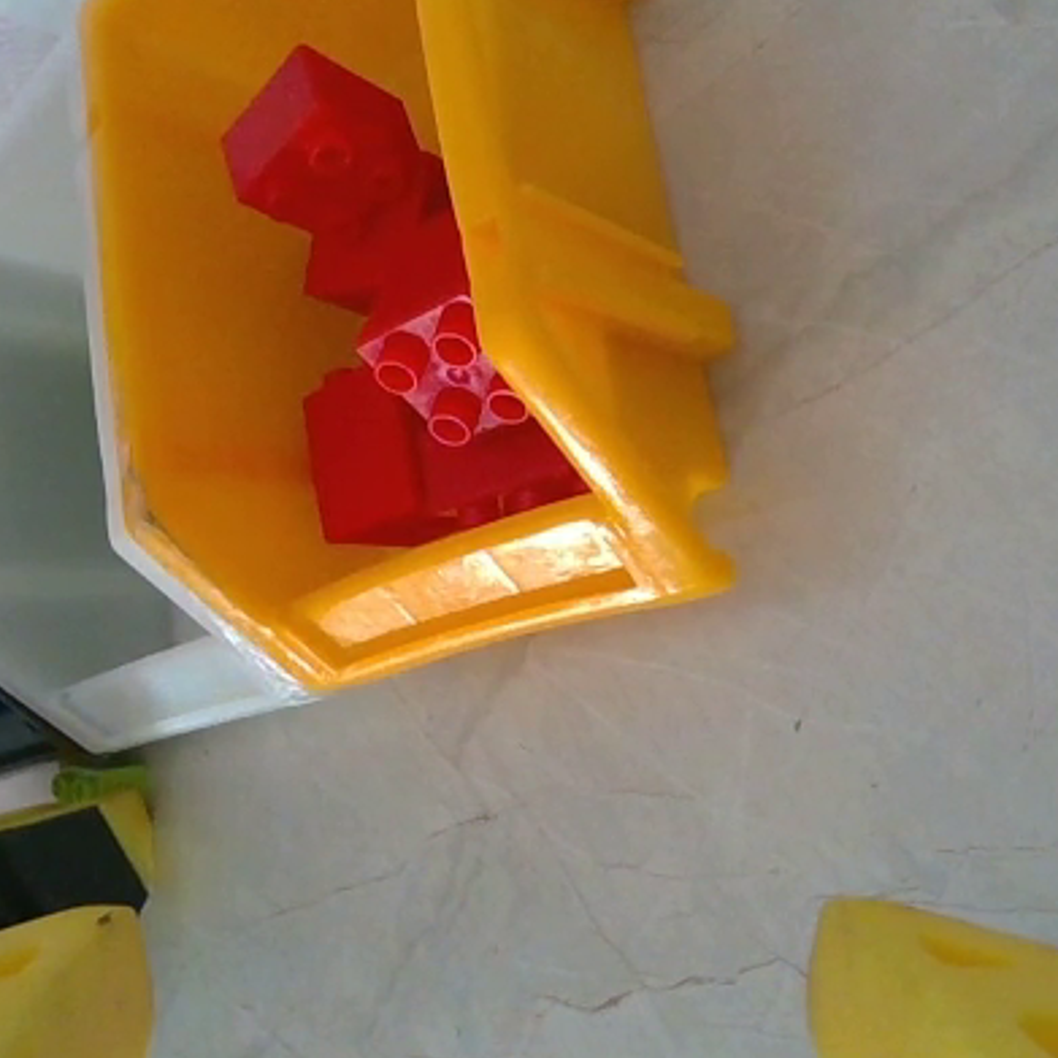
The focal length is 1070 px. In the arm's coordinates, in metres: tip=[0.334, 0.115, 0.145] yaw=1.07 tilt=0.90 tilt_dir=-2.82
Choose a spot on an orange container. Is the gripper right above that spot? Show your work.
Orange container: pixel (553, 231)
Where the gripper would land: (982, 801)
Offset right in the image ≈ -0.041 m
Offset up in the image ≈ 0.098 m
Image right, in the arm's axes = (cos(yaw), sin(yaw)) = (cos(1.07), sin(1.07)) = (0.480, 0.877)
Image up, in the arm's axes = (-sin(yaw), cos(yaw)) = (-0.877, 0.480)
Move = offset right × image right + offset up × image up = -0.041 × (0.480, 0.877) + 0.098 × (-0.877, 0.480) = (-0.106, 0.011) m
Target = tip + move = (0.334, 0.115) + (-0.106, 0.011) = (0.228, 0.126) m
Length of the move = √((-0.106)² + 0.011²) = 0.107 m
Lined up (within 0.02 m)? 0.107 ≥ 0.02, so no
